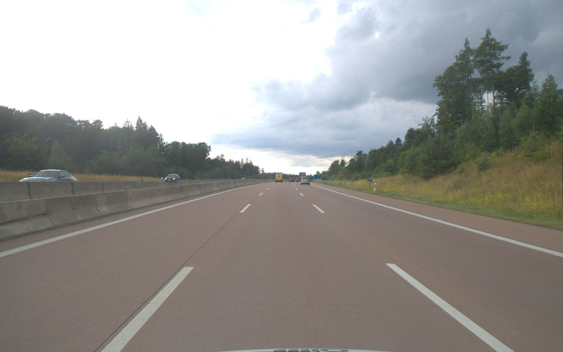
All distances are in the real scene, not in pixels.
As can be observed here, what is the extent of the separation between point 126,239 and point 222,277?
4802 mm

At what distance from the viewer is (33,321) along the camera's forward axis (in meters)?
4.91

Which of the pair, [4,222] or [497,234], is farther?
[497,234]

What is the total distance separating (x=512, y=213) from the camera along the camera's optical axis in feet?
62.6

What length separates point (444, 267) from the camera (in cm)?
813

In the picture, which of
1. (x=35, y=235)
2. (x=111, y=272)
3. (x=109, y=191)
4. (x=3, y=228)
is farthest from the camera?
(x=109, y=191)

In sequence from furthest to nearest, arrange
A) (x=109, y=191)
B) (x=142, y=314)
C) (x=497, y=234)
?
(x=109, y=191), (x=497, y=234), (x=142, y=314)

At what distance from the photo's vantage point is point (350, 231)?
13310 mm

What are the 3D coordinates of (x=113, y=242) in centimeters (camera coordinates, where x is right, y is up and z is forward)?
(-385, -148, 1056)

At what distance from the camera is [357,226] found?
48.7 feet

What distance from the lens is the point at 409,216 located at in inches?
741

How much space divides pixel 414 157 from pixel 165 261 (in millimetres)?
48047

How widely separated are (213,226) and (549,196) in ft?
59.0

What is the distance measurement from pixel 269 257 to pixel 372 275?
7.36 ft

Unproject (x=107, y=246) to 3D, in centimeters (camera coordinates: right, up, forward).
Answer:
(-380, -149, 1010)

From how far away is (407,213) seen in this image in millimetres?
19763

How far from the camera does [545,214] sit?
65.3ft

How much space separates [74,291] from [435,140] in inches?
1701

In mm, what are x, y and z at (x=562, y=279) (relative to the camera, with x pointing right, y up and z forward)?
(4236, -1555, 7255)

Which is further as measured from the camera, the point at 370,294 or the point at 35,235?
the point at 35,235

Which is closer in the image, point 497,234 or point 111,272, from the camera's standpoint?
point 111,272

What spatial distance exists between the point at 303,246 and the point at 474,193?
78.1 feet

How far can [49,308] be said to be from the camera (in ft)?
17.9
